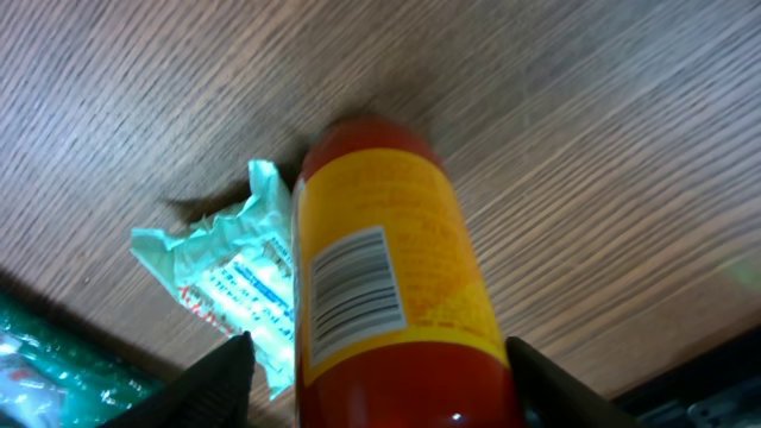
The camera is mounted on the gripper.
distance gripper fingertips→the bottle near column 402, row 366? [metres] Answer: 0.024 m
How far apart are the fingertips and the package near column 220, row 265? [metres] Answer: 0.090 m
